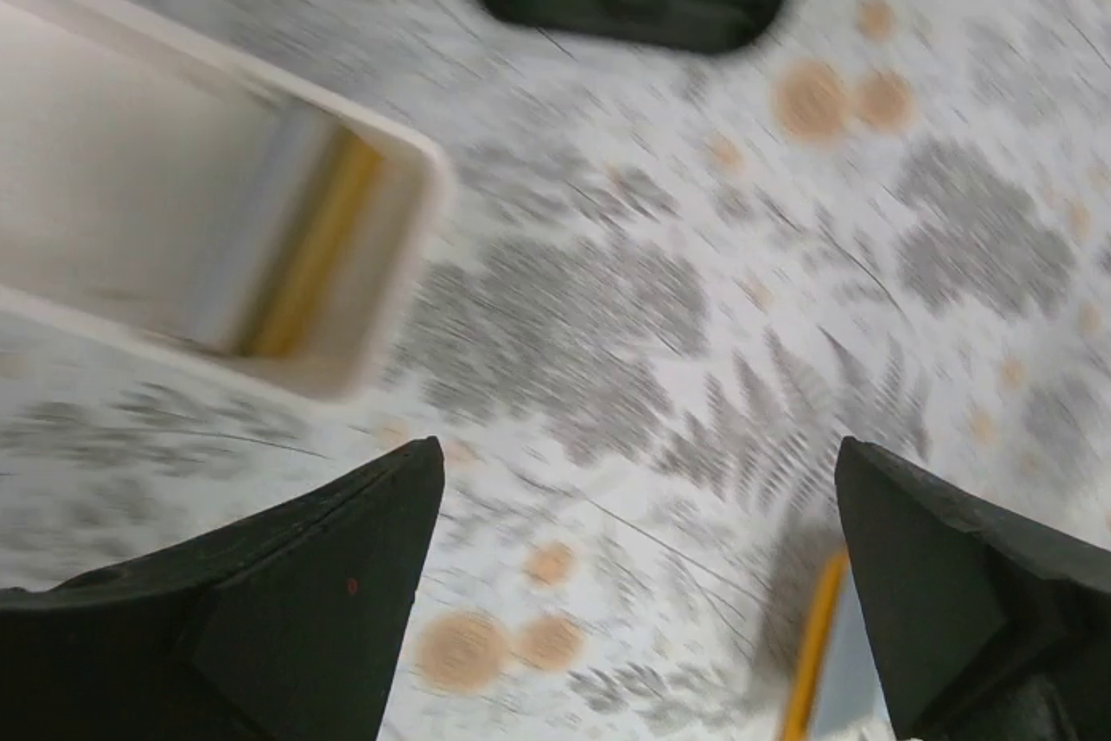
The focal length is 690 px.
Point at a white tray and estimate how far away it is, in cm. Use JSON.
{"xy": [123, 105], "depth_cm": 24.2}
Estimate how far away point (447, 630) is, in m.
0.30
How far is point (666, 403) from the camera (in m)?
0.32
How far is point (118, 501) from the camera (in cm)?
26.1
